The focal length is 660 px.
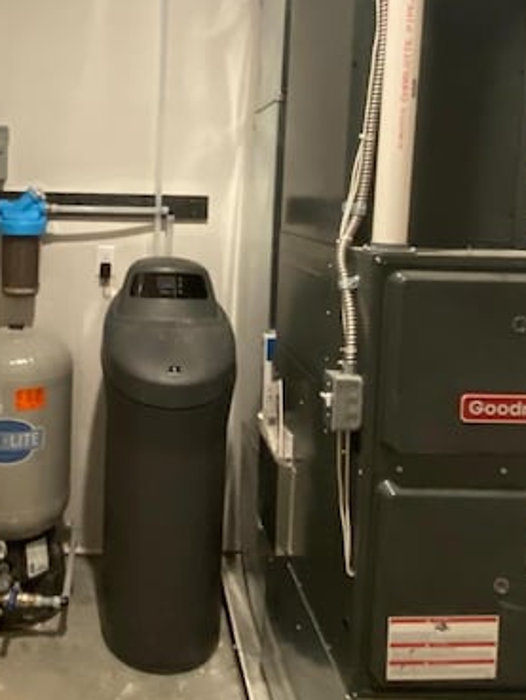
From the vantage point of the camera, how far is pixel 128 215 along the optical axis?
2.36 m

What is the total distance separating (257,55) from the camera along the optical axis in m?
2.31

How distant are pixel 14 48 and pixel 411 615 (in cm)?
207

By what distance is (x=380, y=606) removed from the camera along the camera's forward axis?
143 cm

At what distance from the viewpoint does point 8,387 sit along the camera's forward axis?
1.95m

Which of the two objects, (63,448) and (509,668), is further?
(63,448)

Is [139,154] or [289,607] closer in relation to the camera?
[289,607]

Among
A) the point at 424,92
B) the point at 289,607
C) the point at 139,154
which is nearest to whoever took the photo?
the point at 424,92

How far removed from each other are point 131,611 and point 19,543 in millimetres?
420

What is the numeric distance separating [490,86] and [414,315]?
1.63ft

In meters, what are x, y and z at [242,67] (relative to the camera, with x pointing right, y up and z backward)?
(-0.08, 1.05, -2.33)

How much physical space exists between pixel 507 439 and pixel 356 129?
0.66 metres

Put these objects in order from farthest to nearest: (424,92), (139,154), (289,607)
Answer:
(139,154), (289,607), (424,92)

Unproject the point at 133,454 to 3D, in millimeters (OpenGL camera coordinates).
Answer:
(-382, -282, -1912)

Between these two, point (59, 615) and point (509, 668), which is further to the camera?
point (59, 615)

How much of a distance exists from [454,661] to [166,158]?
170cm

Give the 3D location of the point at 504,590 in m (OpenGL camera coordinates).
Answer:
(0.43, -0.44, -1.48)

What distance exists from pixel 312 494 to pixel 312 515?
5 cm

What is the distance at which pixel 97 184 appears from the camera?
7.57 feet

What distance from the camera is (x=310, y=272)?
165 centimetres

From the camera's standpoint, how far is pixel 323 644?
1610 mm

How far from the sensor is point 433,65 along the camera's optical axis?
1.32 m

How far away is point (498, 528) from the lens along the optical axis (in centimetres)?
144
